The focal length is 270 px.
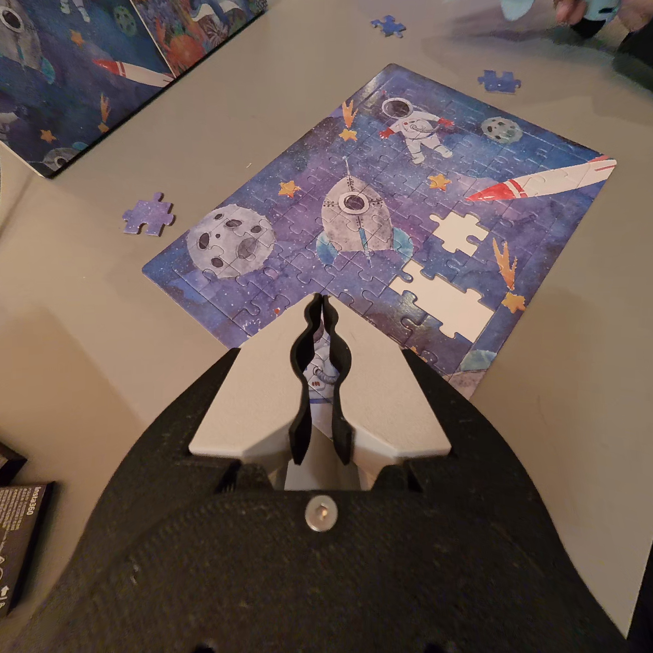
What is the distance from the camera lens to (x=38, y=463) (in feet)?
0.479

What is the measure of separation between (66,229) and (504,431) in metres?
0.319

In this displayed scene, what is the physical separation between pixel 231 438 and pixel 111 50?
0.327m

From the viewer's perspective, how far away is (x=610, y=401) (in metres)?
0.153

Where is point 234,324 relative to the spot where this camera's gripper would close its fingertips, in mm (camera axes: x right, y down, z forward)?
(-58, 13, 20)

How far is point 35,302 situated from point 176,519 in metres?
0.216

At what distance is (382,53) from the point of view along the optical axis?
0.893ft

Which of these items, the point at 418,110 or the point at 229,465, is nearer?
the point at 229,465

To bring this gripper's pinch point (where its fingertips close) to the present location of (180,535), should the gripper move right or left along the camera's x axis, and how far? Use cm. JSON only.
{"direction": "left", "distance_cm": 2.5}

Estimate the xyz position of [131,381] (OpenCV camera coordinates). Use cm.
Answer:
(-11.4, 3.2, 16.1)

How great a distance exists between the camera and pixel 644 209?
0.200 m

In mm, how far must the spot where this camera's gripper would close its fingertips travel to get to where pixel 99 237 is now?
178

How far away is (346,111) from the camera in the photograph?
0.797ft

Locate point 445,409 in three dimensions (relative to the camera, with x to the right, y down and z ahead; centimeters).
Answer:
(3.3, 2.3, 7.5)

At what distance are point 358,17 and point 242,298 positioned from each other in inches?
13.72

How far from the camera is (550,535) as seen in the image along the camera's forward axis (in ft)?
0.167

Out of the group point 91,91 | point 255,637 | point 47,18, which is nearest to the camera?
point 255,637

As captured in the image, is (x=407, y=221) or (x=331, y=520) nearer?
(x=331, y=520)

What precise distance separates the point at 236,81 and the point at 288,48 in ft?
0.232

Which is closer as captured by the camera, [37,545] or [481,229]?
[37,545]

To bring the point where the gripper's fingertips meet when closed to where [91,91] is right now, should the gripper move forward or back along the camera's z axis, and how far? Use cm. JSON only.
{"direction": "forward", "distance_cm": 6.5}

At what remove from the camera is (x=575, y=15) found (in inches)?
9.75

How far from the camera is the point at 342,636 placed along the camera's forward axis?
3.8cm

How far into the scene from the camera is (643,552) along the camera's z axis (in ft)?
0.422

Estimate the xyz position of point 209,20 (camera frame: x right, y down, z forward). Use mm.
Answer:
(-113, -296, 265)

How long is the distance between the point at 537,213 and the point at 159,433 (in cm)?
25.9

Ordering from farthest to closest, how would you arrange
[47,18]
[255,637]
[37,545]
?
[47,18]
[37,545]
[255,637]
